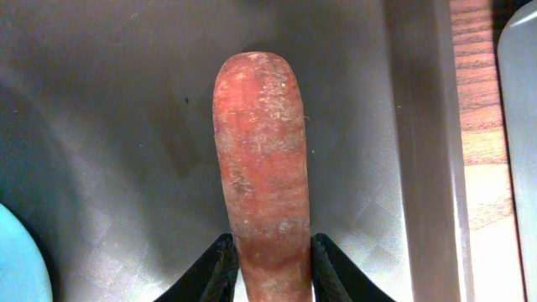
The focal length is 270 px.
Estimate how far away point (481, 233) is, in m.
0.11
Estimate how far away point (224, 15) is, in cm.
9.7
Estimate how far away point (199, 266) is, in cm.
6.9
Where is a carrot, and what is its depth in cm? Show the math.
Pixel: (261, 159)
Edges: (221, 181), (306, 174)
Apparent span = √((306 - 221)² + (181 - 174)²) = 85 px
Actual span ≈ 2.6 cm
Distance = focal length × actual span / apparent span = 270 × 2.6 / 85 = 8.3 cm
